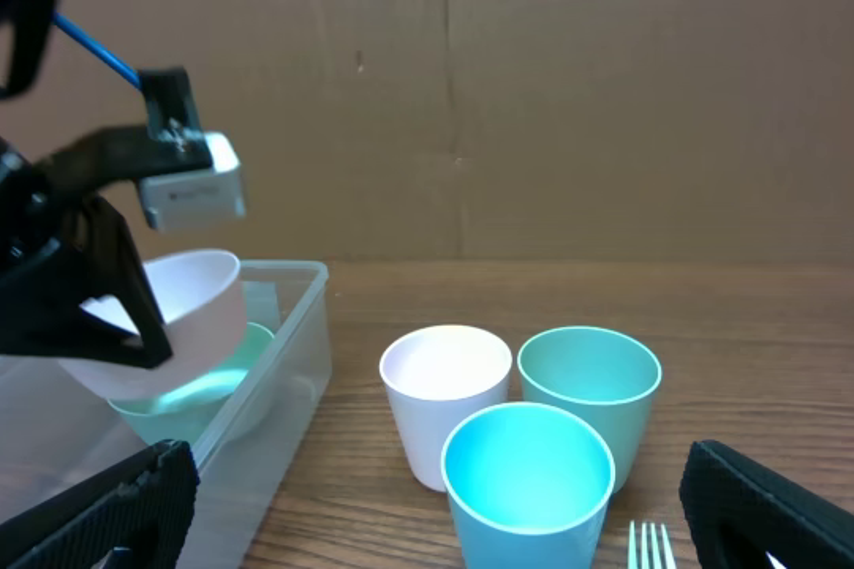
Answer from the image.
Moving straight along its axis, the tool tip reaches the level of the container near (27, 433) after 18.5cm.
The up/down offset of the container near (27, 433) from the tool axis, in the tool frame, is 15.5cm down.
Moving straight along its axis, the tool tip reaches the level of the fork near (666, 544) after 12.1cm.
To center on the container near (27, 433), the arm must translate left.
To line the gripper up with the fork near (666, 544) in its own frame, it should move 12.6cm to the right and 17.2cm down.
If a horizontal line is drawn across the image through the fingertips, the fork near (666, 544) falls below it.
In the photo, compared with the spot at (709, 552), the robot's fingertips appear higher.
